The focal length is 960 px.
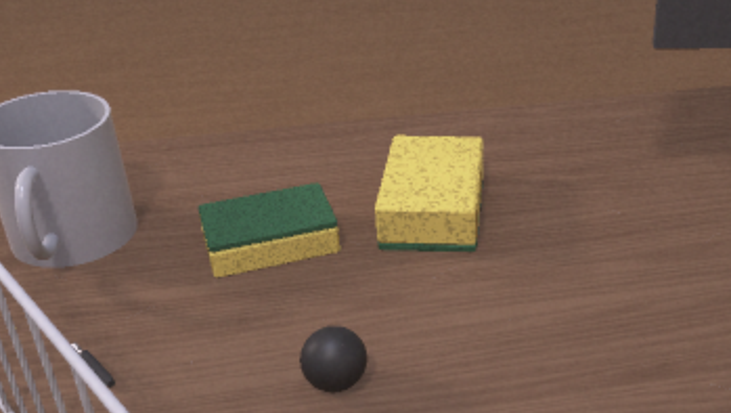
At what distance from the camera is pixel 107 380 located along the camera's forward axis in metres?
0.61

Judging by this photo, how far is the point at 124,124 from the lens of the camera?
264.4 cm

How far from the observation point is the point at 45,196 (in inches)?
27.37

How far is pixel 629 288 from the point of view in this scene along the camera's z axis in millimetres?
651

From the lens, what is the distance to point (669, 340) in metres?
0.60

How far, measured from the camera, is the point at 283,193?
0.74m

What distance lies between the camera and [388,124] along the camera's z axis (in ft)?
2.90
